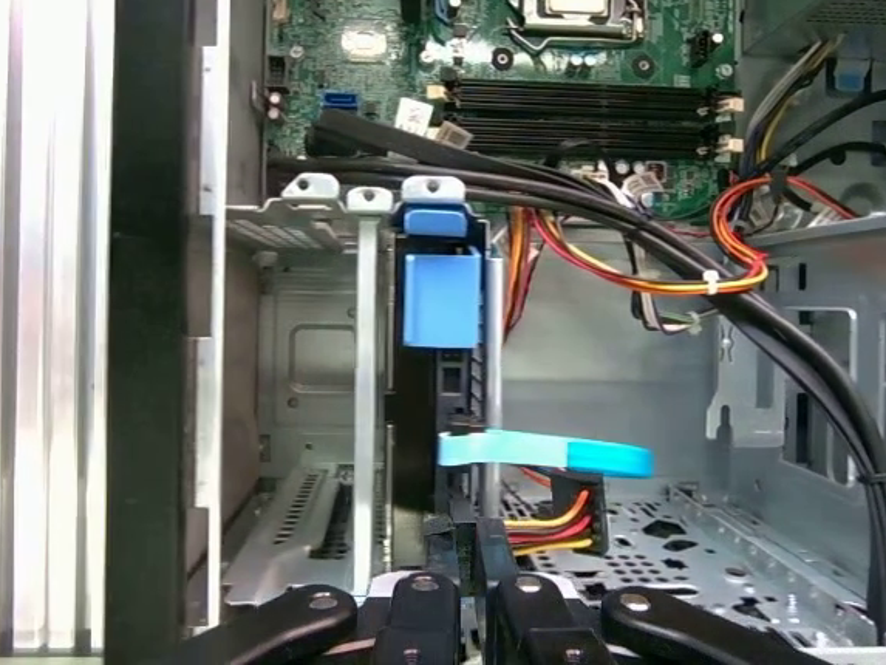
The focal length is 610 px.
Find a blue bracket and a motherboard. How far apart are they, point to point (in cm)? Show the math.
Blue bracket: pixel (487, 447), depth ≈ 16.5 cm
Motherboard: pixel (540, 34), depth ≈ 31.7 cm
Difference across the image ≈ 18.3 cm
Depth difference = 31.7 − 16.5 = 15.2 cm
Straight-line distance = √(difference across the image² + depth difference²) = √(18.3² + 15.2²) = 23.8 cm
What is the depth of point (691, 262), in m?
0.249
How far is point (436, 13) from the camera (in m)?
0.303
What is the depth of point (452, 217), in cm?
16.9
